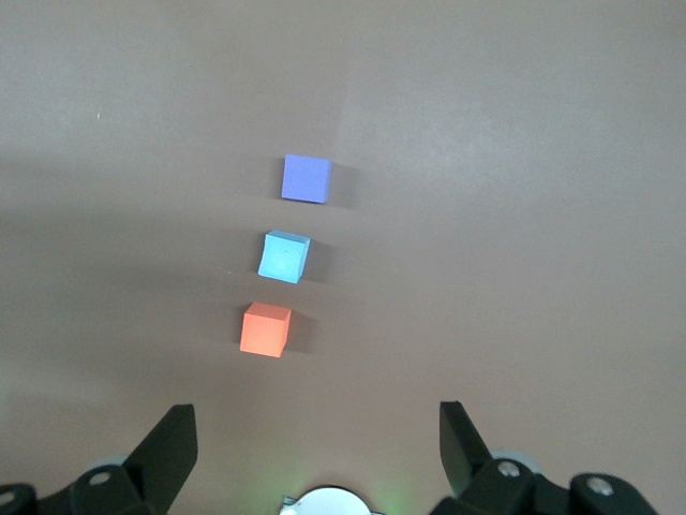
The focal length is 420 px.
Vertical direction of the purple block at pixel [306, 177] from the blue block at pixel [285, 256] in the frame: up
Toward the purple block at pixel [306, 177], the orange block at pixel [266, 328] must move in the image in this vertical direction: up.
